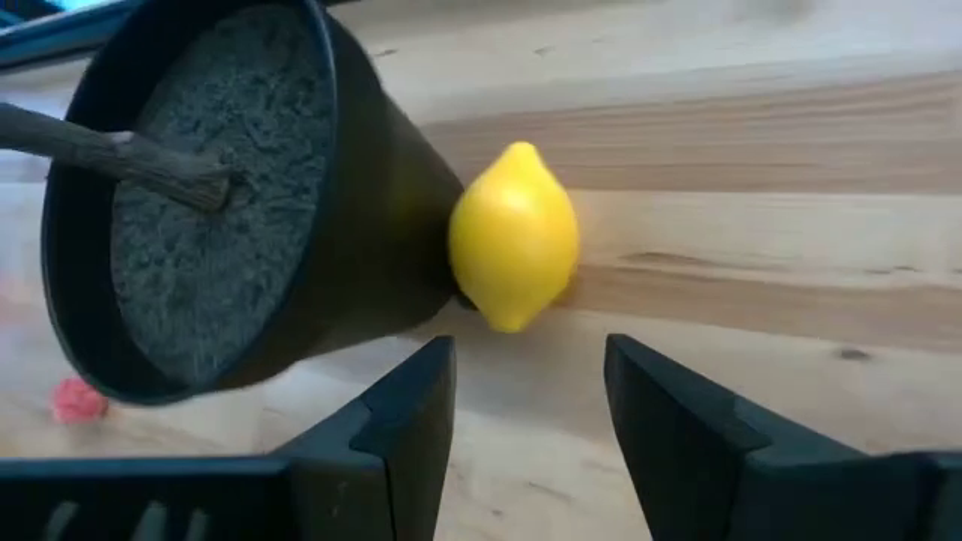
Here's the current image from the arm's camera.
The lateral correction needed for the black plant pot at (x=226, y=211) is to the left.
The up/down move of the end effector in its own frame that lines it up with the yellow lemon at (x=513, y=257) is 0.6cm up.
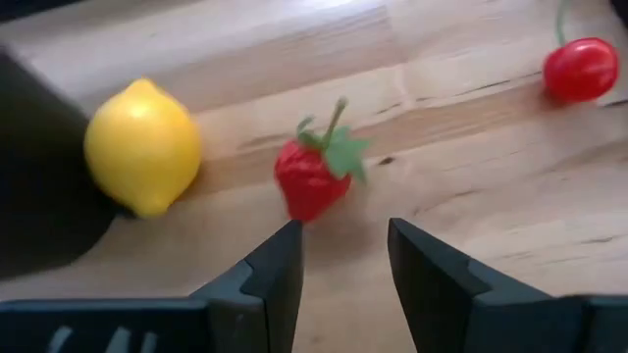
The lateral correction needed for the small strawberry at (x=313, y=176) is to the left.
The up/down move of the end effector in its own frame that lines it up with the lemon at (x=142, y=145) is 2.3cm up.
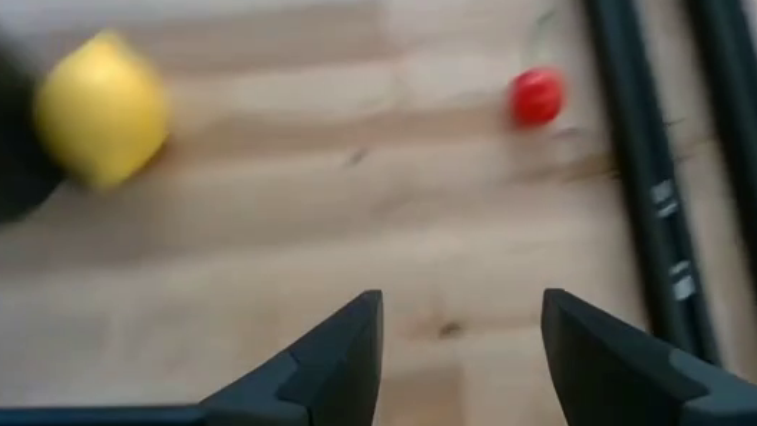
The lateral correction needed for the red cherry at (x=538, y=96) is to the right.
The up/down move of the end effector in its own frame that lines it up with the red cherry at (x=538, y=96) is 3.8cm up.
